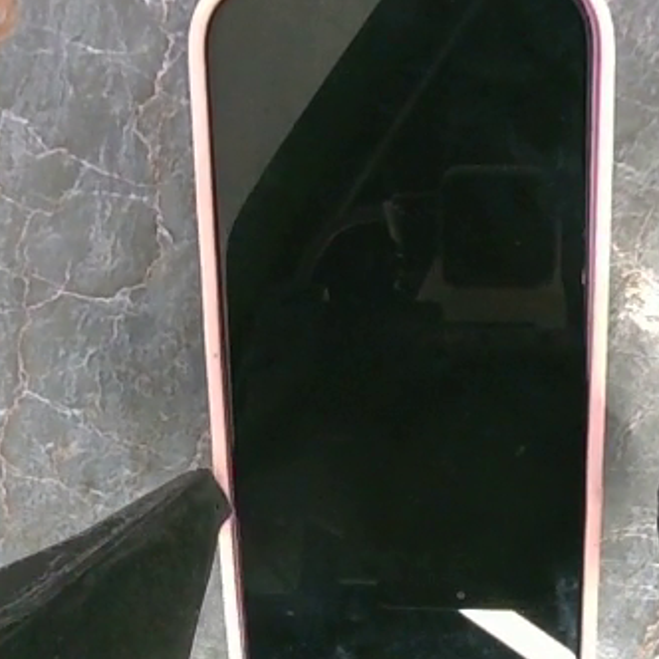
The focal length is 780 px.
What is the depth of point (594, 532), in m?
0.155
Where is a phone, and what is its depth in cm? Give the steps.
Location: (403, 114)
Opposite edges: (207, 347), (604, 347)
Apparent span = 604 - 207 = 397 px
True span ≈ 7.5 cm
Depth = focal length × true span / apparent span = 780 × 7.5 / 397 = 14.7 cm
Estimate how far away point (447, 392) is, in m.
0.149
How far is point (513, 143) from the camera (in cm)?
14.0
